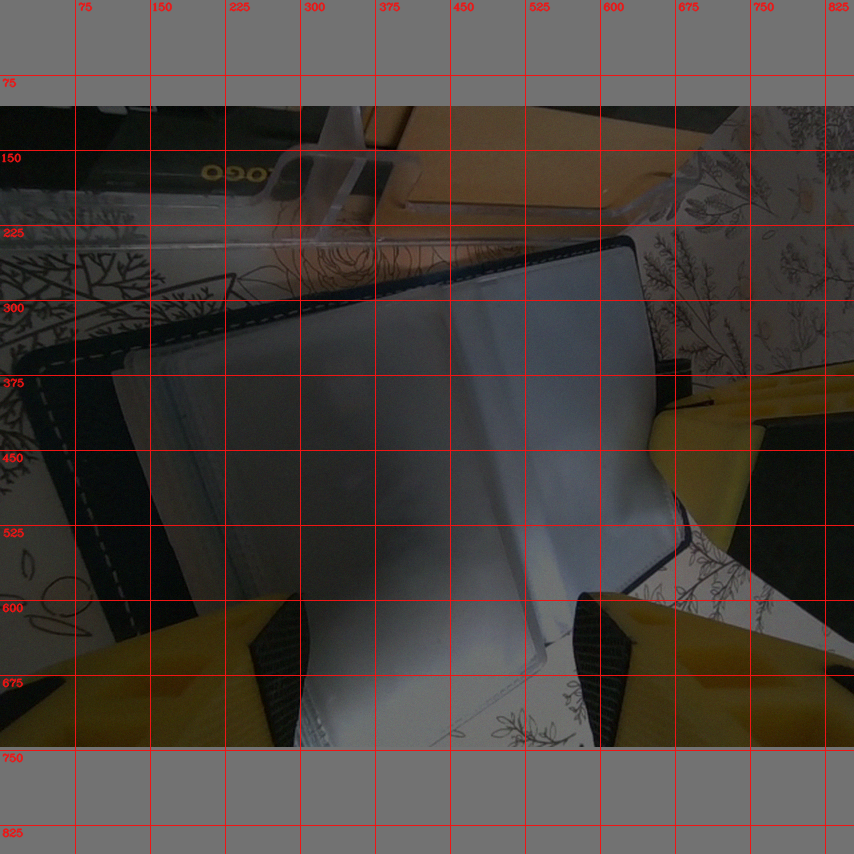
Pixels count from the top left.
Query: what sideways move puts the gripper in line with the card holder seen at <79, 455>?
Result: 6.3 cm to the left
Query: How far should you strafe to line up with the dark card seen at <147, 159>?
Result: 5.1 cm to the left
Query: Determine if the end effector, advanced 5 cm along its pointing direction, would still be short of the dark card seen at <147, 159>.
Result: No
